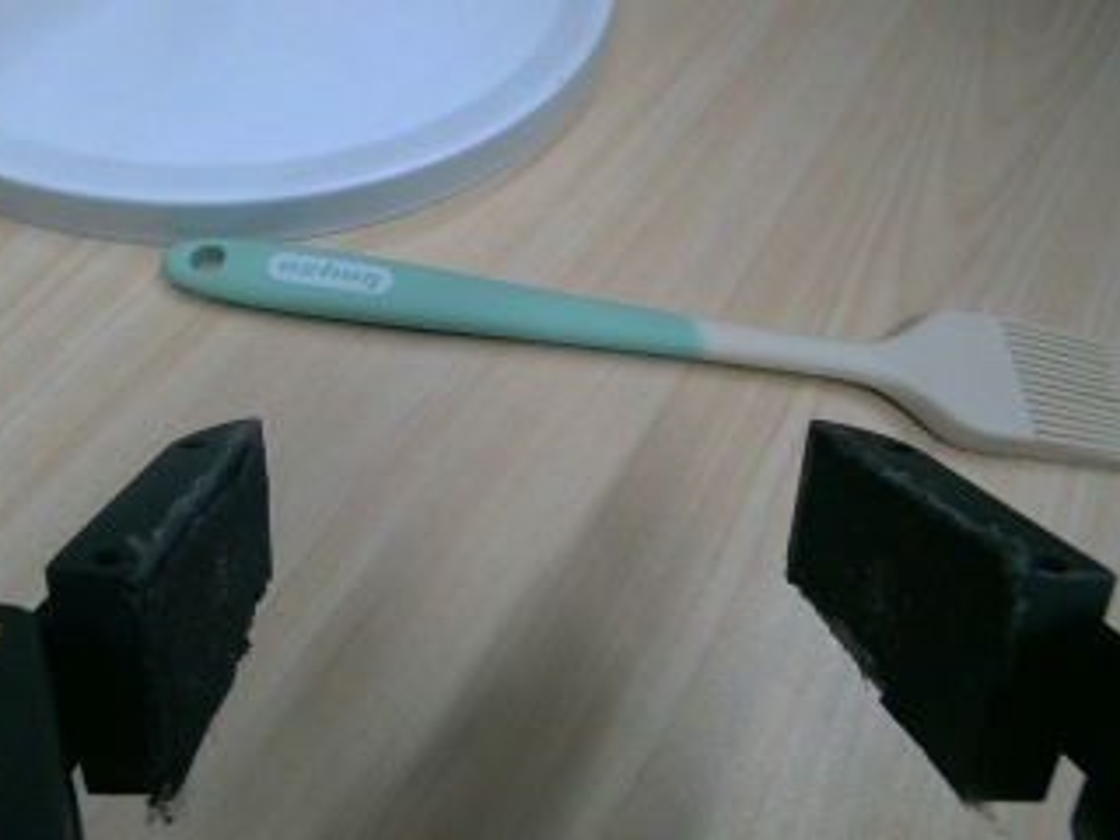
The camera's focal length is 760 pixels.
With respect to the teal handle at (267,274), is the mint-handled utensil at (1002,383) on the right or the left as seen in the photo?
right
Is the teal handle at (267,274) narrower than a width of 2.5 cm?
Yep
